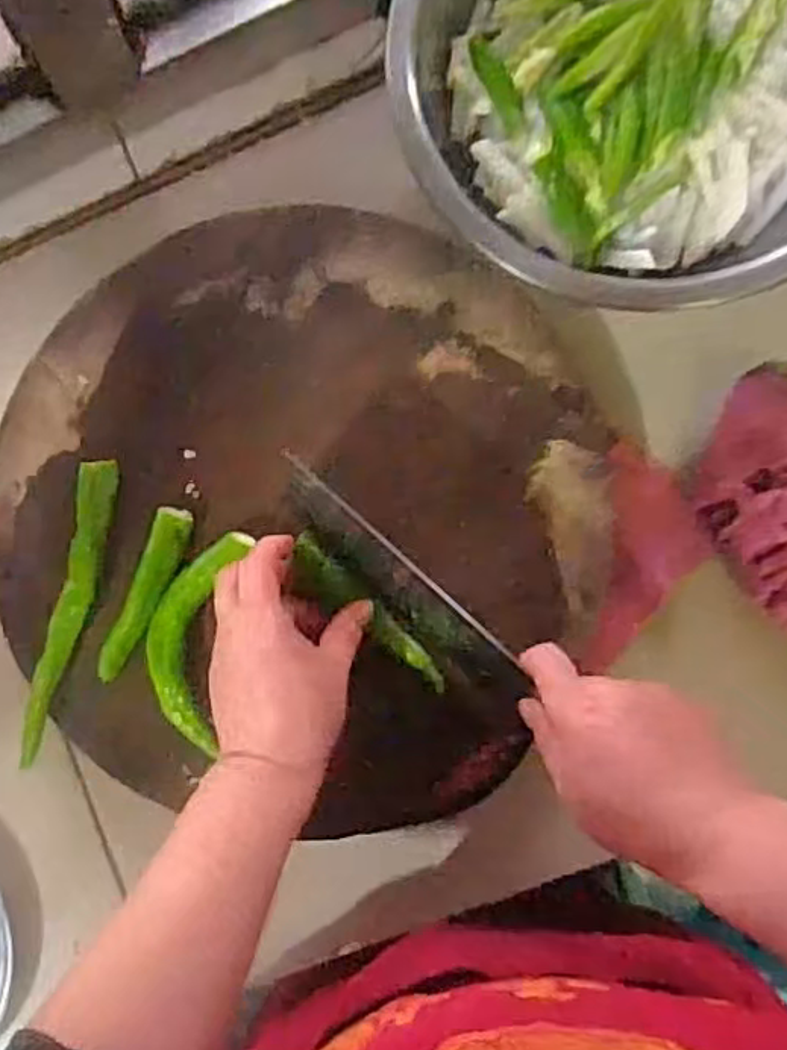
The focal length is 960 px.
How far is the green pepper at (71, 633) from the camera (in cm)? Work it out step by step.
Edges: (100, 460), (32, 765)
Physical size ≈ 18.9 cm
Size in pixels = √((100 − 32)² + (765 − 460)²) = 312 px
Distance from the camera = focal length × physical size ÷ size in pixels = 960 × 18.9 ÷ 312 = 58.2 cm
